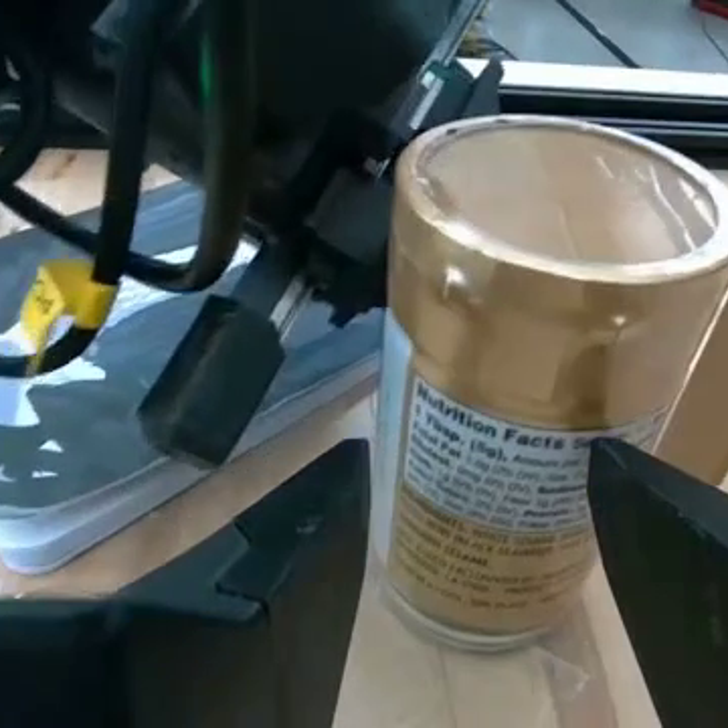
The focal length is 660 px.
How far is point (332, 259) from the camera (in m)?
0.164
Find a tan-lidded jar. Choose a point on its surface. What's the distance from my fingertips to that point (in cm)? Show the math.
Where the fingertips would meet: at (487, 476), depth ≈ 10.9 cm
Tan-lidded jar: at (536, 385), depth ≈ 10.8 cm
Forward = object depth - fingertip depth = 10.8 - 10.9 = -0.1 cm
Right of the fingertips ≈ 0.8 cm
Down from the fingertips ≈ -1.5 cm
Total distance = sqrt(forward^2 + right^2 + down^2) = sqrt((-0.1)^2 + 0.8^2 + (-1.5)^2) = 1.7 cm
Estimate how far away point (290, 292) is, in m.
0.162
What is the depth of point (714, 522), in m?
0.075
